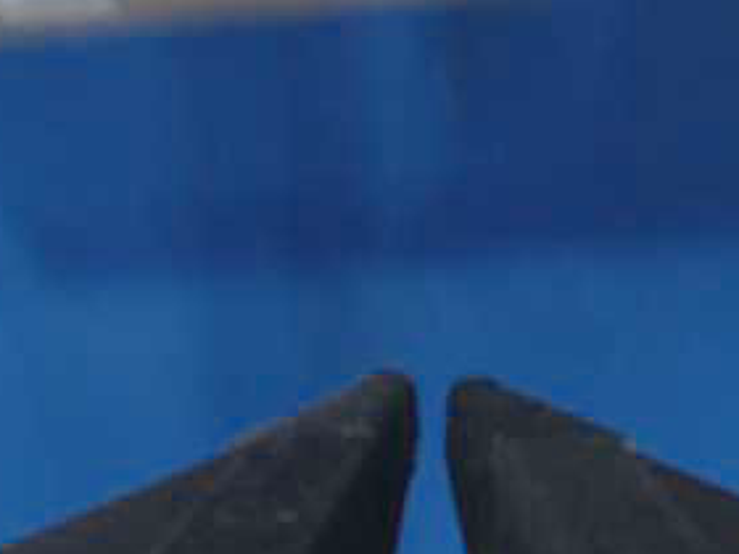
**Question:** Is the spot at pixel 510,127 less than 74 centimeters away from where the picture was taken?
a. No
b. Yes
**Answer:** b

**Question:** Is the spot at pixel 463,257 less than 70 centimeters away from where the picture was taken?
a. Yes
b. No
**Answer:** a

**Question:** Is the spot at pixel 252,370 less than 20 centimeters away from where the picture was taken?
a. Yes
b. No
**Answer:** b

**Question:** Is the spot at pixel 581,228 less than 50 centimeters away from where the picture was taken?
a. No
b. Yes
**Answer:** b

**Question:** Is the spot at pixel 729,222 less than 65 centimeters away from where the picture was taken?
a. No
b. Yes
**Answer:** b

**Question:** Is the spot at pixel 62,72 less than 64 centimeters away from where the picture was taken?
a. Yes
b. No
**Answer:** a

